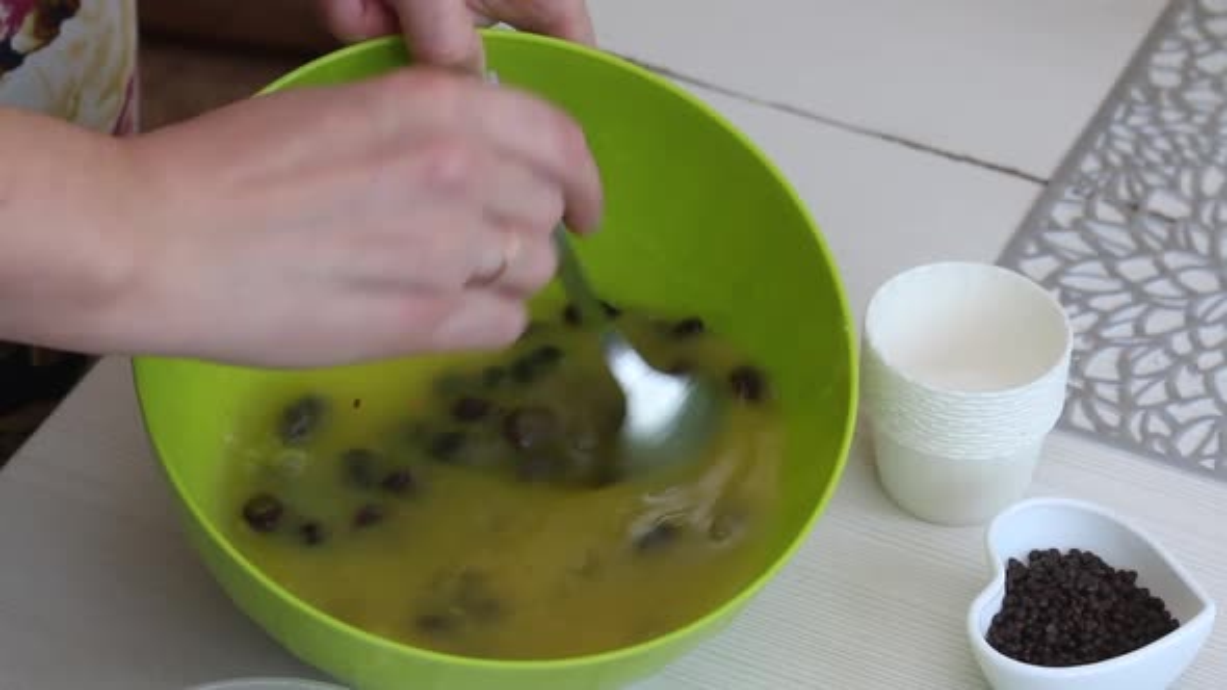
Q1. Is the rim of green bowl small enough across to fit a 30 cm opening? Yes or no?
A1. yes

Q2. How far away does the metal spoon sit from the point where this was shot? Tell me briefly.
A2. The depth at the metal spoon is 88.7 cm.

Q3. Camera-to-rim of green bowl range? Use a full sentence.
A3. Looking through the camera, the rim of green bowl is about 74.6 cm away.

